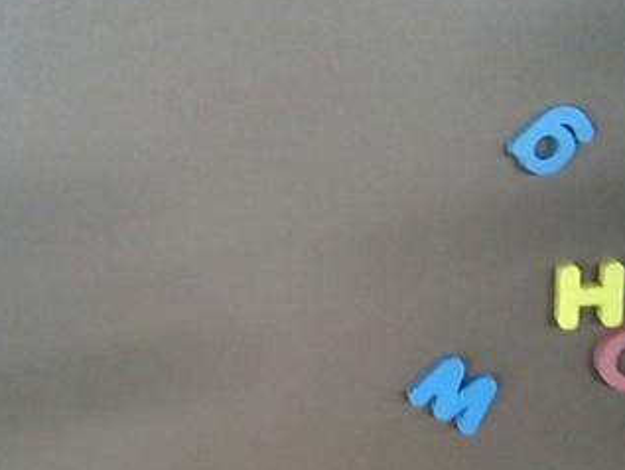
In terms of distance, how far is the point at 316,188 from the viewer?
357 mm

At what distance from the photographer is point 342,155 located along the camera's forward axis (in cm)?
35.3

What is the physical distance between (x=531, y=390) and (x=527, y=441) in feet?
0.10

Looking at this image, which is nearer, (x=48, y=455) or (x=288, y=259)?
(x=288, y=259)

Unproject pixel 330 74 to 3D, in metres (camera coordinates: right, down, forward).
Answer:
(0.007, -0.071, 0.342)

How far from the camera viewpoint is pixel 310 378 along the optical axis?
15.13 inches

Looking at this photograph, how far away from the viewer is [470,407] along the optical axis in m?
0.38

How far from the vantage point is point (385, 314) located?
376 millimetres

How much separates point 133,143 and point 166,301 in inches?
3.10

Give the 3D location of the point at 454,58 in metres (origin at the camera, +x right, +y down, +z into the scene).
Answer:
(0.062, -0.078, 0.342)

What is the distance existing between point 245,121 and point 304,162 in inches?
1.30

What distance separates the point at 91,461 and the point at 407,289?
0.616ft

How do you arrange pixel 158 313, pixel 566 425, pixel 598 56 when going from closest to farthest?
pixel 598 56, pixel 158 313, pixel 566 425

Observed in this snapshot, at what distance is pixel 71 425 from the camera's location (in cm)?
38.8

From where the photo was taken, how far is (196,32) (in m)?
0.33

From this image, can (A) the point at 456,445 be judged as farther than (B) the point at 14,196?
Yes

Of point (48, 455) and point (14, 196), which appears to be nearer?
point (14, 196)

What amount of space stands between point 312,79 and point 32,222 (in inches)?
5.84

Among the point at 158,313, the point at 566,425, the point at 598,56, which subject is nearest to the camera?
the point at 598,56

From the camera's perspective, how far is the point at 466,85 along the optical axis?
34.6 cm

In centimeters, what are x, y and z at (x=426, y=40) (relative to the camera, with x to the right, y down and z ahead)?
(4.9, -8.5, 33.9)

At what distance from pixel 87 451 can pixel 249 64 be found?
216 mm

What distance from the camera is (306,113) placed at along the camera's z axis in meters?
0.35
